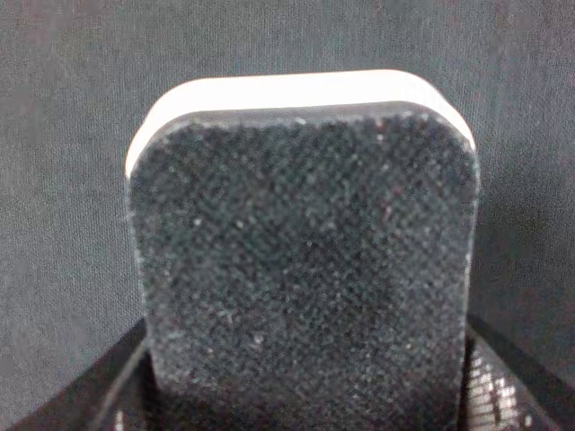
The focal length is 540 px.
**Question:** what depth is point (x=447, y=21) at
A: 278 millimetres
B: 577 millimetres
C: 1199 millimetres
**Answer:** A

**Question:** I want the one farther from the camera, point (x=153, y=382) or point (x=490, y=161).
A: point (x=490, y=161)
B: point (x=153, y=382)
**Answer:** A

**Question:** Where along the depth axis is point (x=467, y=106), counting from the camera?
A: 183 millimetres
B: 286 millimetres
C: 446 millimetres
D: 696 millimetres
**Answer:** B

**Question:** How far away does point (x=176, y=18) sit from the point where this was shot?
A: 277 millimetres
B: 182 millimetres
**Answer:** A

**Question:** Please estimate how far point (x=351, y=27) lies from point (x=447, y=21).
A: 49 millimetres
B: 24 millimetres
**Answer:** A

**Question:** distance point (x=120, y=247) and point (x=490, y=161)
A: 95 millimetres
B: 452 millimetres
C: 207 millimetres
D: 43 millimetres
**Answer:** C

